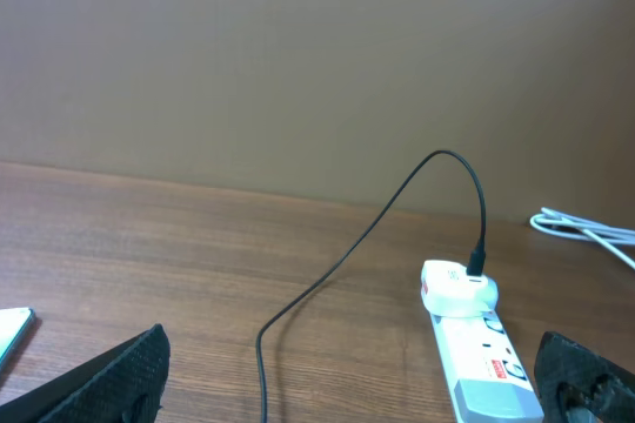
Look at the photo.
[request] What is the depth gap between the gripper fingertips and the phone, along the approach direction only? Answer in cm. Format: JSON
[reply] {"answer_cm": 17.1}
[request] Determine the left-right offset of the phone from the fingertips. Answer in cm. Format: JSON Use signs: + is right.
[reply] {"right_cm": -28.8}
